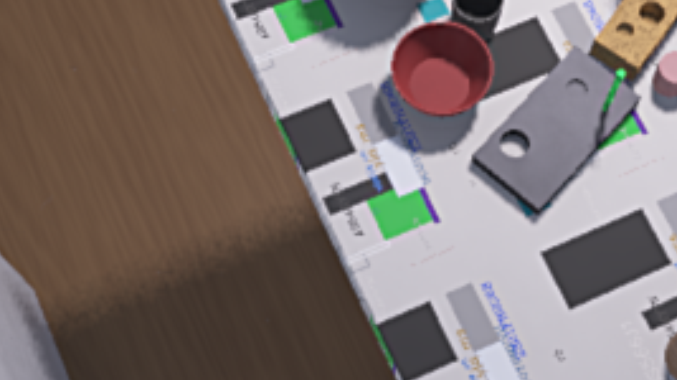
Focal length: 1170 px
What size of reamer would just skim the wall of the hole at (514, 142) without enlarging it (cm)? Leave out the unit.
2.4

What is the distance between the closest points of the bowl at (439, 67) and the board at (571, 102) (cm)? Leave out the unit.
2.6

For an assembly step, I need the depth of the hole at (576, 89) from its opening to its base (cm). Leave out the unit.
0.3

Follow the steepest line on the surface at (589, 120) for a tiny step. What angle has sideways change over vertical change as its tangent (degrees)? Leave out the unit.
89

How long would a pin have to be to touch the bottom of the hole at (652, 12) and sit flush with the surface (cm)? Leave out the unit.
1.7

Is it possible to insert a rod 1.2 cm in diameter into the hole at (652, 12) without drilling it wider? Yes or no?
Yes

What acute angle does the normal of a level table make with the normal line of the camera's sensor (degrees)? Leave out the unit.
22

